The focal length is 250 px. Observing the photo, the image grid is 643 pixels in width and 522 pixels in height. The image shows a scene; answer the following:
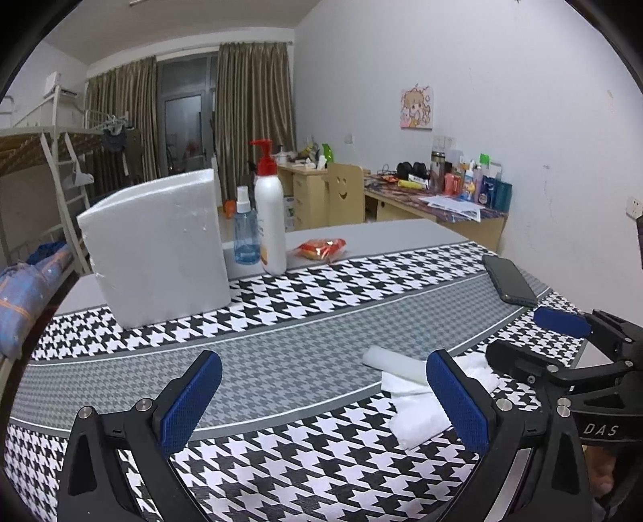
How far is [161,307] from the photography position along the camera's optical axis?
0.836 ft

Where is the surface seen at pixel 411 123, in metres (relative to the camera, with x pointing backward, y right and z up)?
(-1.307, 0.575, 1.019)

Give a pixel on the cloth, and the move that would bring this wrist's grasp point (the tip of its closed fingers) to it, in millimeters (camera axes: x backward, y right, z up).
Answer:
(418, 418), offset (-34, 76, -76)

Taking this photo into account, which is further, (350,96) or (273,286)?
(350,96)

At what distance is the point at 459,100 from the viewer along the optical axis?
0.929 m

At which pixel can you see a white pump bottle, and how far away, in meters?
(270, 217), 0.322 meters

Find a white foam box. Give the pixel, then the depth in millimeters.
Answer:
[157,249], 222 millimeters

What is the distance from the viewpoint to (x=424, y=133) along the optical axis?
4.090 feet

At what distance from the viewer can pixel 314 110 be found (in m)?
2.510

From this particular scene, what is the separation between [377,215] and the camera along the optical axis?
104.4 centimetres

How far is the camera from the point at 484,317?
27.9cm

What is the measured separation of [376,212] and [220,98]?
3184 mm

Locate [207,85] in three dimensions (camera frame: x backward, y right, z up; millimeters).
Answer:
(-2515, -1716, 2874)

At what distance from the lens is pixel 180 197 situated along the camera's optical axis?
210 mm

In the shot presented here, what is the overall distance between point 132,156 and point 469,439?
146.58 inches

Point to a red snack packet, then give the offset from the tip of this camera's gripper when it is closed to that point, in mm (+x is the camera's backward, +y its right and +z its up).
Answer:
(322, 248), offset (-273, -2, 86)

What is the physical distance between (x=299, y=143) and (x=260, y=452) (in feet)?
12.039

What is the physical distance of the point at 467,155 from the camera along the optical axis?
3.364 feet

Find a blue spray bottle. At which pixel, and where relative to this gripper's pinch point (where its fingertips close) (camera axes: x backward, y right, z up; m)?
(246, 233), offset (-0.246, -0.122, 0.108)

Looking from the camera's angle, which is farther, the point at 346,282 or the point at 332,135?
the point at 332,135

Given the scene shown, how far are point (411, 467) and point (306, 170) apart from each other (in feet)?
6.248
